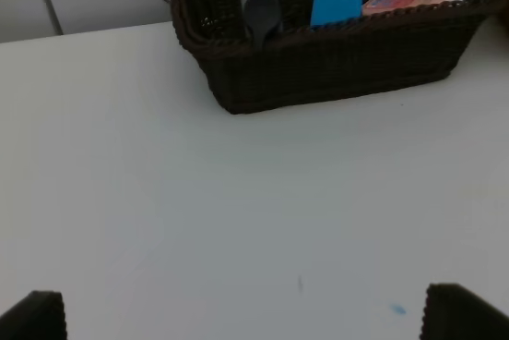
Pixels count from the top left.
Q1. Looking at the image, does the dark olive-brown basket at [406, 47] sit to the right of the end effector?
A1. Yes.

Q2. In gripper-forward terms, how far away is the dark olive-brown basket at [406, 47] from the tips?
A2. About 407 mm.

